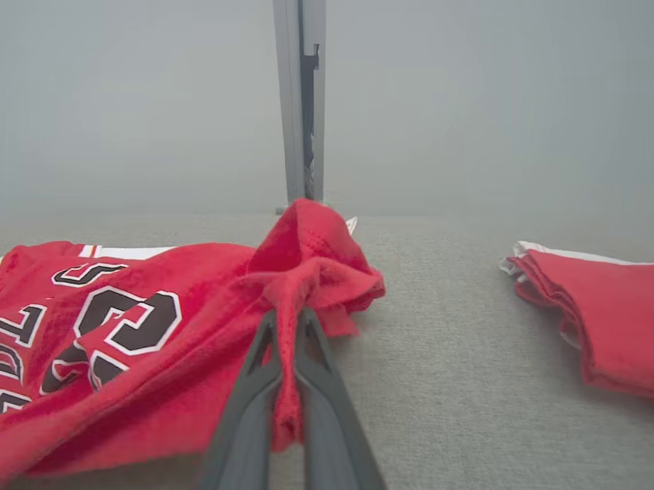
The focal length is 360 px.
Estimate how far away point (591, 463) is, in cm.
17.0
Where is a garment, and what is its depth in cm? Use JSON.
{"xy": [59, 373], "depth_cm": 19.5}
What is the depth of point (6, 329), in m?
0.223
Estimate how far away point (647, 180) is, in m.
0.572
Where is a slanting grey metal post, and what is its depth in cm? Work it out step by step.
Position in the image: (293, 74)
Edge pixels: (280, 101), (324, 101)
Size in the image = 324 − 280 = 44 px
Actual size ≈ 7.1 cm
Distance = focal length × actual size / size in the image = 360 × 7.1 / 44 = 58.1 cm
